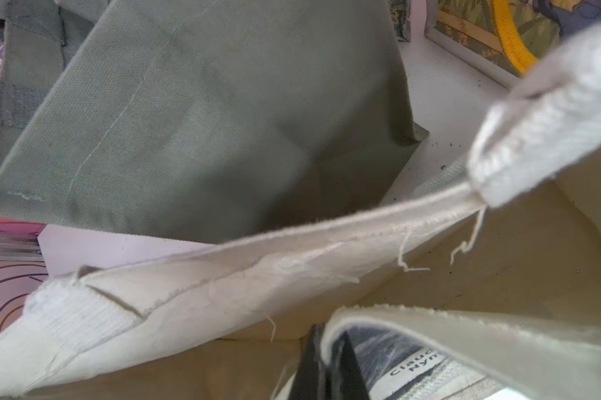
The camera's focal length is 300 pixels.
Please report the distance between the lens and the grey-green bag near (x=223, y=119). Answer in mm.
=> 181 millimetres
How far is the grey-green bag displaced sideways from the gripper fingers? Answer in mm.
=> left 61 millimetres
